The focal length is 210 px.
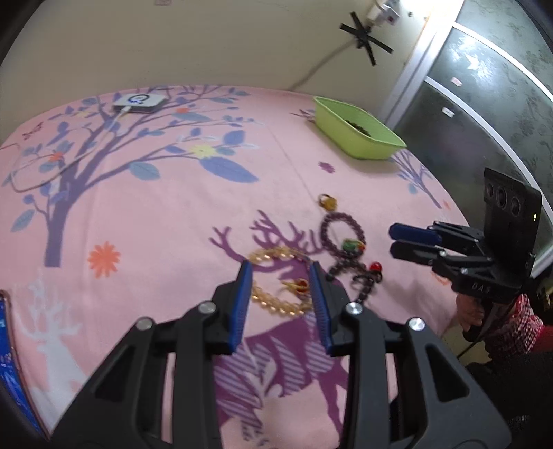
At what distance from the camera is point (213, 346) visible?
64 millimetres

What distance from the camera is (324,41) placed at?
0.397 meters

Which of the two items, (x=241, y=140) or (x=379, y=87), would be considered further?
(x=379, y=87)

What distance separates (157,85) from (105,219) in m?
0.368

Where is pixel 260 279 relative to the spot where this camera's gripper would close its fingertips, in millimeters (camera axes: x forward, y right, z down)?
(38, -15, 15)

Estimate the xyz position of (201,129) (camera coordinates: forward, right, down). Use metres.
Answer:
(0.280, -0.114, -0.132)

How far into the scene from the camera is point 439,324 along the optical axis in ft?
0.623

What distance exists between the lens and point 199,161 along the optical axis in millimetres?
234

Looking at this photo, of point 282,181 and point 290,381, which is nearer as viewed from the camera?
point 290,381

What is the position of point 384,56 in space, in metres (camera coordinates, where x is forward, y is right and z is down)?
(0.471, 0.341, -0.526)

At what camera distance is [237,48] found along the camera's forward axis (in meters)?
0.351

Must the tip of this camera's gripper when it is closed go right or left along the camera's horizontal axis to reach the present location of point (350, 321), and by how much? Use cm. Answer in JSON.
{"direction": "right", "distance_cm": 2.8}

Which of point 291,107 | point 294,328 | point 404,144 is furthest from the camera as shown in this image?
point 291,107

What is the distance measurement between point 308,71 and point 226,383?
2.064ft

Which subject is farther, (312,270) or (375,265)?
(375,265)

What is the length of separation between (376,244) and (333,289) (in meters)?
0.172

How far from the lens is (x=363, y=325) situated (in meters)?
0.066

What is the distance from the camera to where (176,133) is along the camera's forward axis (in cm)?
25.8

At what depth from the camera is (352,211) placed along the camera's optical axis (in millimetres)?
260

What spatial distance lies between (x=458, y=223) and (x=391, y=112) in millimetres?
487

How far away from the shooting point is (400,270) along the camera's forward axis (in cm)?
22.5

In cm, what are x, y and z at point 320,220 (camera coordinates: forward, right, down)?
(23.2, 4.6, 0.2)

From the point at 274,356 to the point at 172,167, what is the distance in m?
0.215

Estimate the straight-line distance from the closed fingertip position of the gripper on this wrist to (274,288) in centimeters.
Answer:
4.3

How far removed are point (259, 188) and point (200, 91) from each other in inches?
13.18

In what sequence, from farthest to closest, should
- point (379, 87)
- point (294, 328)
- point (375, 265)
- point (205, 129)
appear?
point (379, 87)
point (205, 129)
point (375, 265)
point (294, 328)

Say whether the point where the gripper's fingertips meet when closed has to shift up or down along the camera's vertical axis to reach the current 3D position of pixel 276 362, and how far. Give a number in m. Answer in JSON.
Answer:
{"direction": "down", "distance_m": 0.071}
